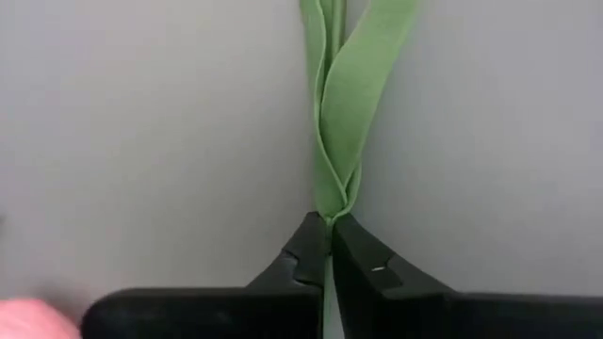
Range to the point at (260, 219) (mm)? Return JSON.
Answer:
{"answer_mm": 113}
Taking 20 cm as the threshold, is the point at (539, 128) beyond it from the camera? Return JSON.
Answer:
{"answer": false}
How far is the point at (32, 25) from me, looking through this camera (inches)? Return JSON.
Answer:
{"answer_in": 4.4}
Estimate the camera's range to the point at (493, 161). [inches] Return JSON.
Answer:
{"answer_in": 4.0}
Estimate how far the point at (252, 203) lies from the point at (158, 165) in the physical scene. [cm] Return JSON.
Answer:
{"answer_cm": 3.9}
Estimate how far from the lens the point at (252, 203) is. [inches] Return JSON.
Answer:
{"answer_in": 4.4}
